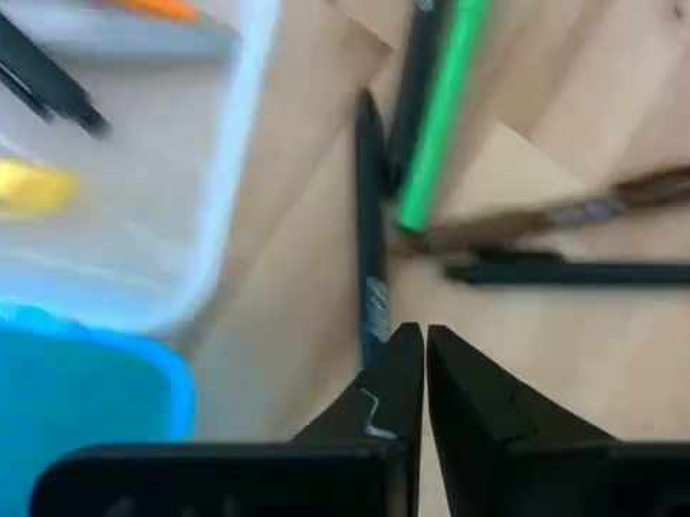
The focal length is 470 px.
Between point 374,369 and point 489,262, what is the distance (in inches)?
3.54

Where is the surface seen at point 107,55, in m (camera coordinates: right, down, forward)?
(-0.075, -0.064, 0.153)

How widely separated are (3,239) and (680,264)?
22.8cm

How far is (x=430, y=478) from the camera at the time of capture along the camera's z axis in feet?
0.522

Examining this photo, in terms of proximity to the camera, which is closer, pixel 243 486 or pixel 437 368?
pixel 243 486

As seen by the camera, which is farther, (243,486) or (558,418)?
(558,418)

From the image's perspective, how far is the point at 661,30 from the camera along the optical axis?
16.2 cm

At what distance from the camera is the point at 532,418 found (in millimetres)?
61

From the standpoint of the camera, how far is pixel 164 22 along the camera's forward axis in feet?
0.498

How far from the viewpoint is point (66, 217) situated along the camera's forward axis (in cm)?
15.4

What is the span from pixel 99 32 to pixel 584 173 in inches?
6.60

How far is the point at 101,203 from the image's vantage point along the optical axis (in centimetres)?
15.4

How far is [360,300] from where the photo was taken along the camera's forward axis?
0.158 meters

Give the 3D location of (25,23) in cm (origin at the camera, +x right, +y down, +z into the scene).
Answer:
(-9.5, -7.0, 14.7)

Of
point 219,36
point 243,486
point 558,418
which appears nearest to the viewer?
point 243,486

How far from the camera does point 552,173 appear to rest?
161mm

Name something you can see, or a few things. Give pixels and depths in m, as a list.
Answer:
- black pen [25,65]: 0.145 m
- brown pen [594,208]: 0.159 m

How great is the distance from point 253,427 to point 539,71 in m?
0.160
